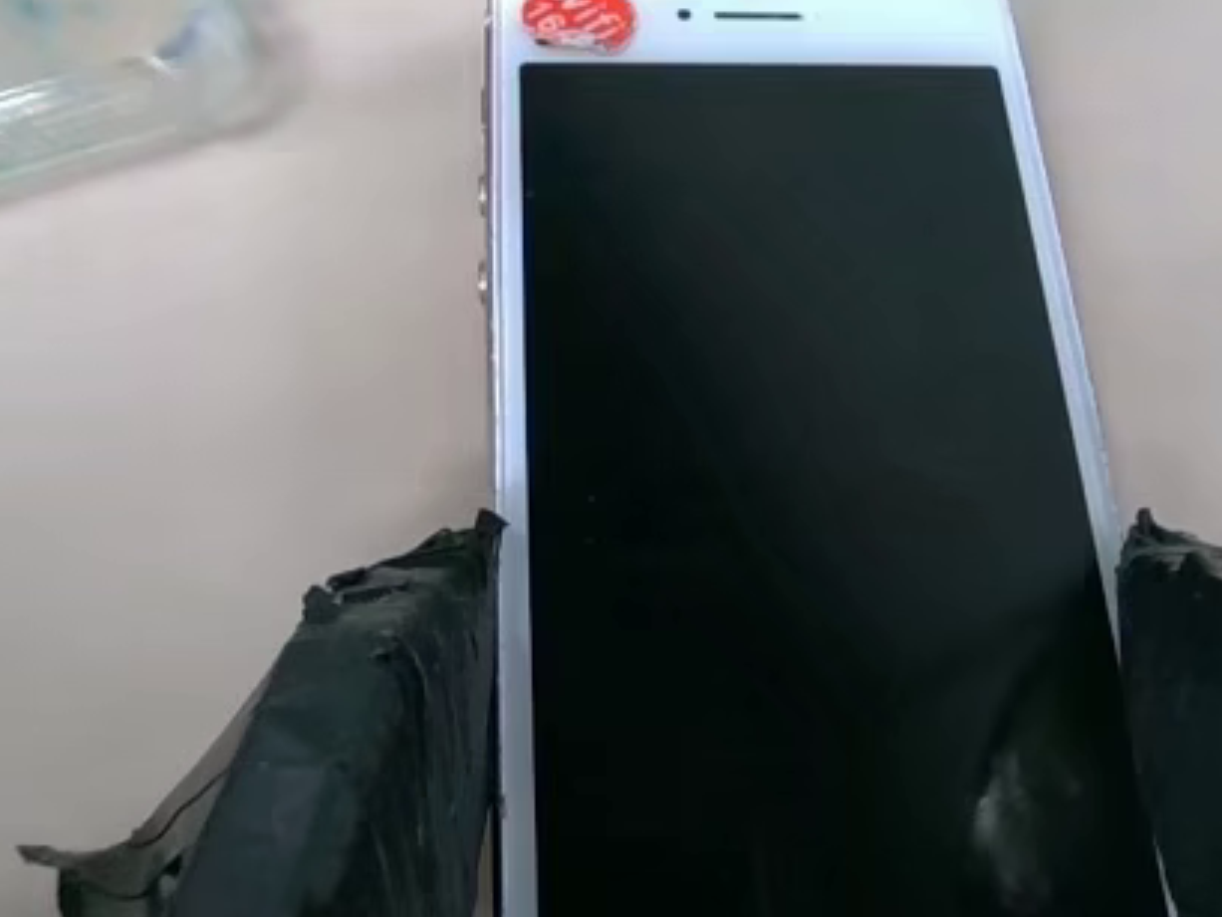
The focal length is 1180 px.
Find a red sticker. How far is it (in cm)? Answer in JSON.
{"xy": [572, 10], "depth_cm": 12.4}
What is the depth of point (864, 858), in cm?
9.1
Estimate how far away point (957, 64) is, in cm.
12.6
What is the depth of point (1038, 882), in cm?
9.1
